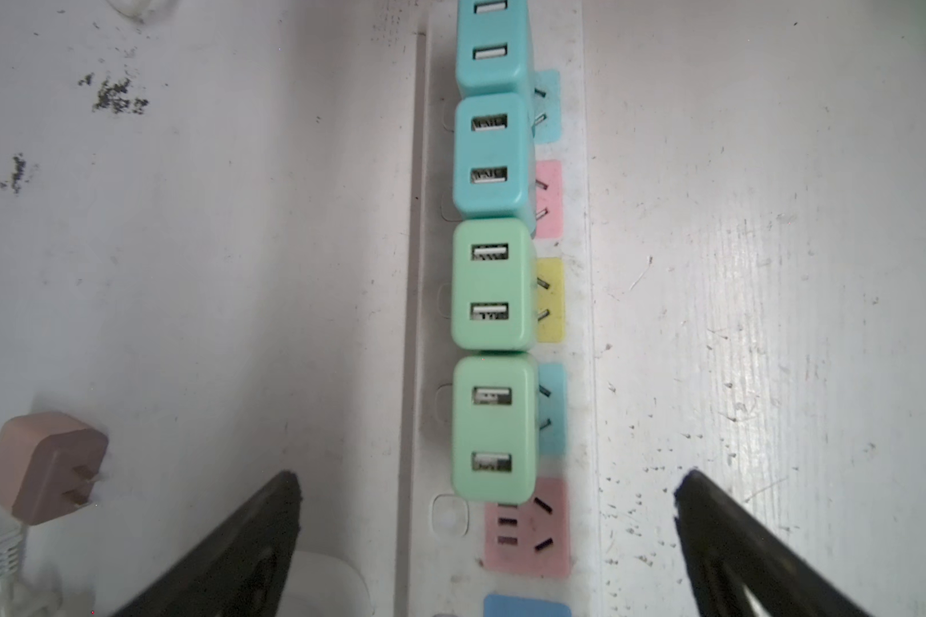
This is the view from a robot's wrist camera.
What's the spacing between the jaw tips and the power strip near column 580, row 303? -> 0.089 m
What is the separation between the fingertips and the green plug near column 491, row 426? -> 0.027 m
